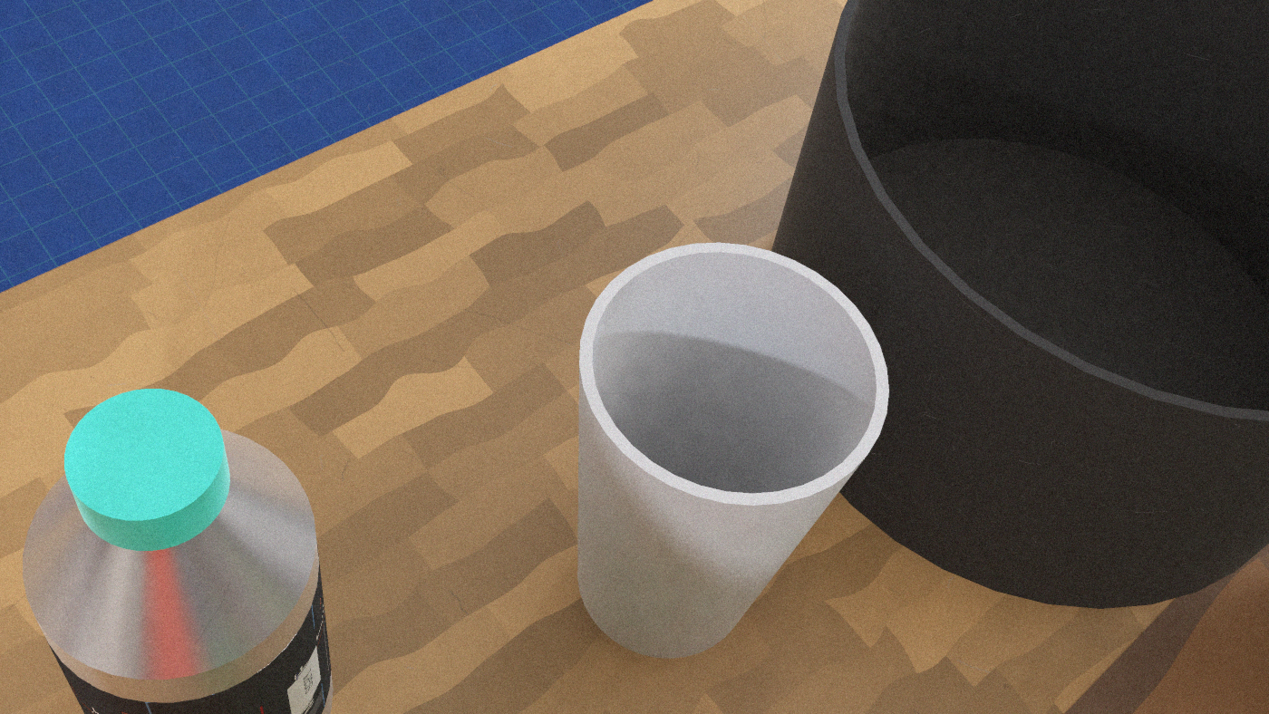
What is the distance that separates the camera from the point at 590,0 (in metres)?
1.852

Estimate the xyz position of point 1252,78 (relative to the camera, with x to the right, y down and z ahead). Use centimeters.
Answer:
(21.0, -9.5, 48.8)

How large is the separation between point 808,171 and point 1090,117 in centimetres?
16.4

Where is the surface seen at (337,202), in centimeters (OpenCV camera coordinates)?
(-10.2, -5.3, 49.2)

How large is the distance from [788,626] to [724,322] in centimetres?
10.5

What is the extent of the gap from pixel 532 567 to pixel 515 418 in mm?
52

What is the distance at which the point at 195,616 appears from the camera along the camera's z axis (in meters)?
0.295

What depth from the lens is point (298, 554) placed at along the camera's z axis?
1.028 ft

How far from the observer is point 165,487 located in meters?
0.278

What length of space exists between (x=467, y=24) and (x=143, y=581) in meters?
1.581

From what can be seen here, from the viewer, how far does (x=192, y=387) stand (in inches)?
17.49

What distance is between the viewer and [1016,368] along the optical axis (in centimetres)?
35.9

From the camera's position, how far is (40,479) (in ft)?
1.379

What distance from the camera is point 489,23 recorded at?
5.921 feet

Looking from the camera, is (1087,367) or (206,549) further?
(1087,367)

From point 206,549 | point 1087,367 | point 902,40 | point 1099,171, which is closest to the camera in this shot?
point 206,549

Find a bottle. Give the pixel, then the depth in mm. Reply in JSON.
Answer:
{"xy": [179, 567], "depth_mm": 290}

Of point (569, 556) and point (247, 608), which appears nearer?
point (247, 608)
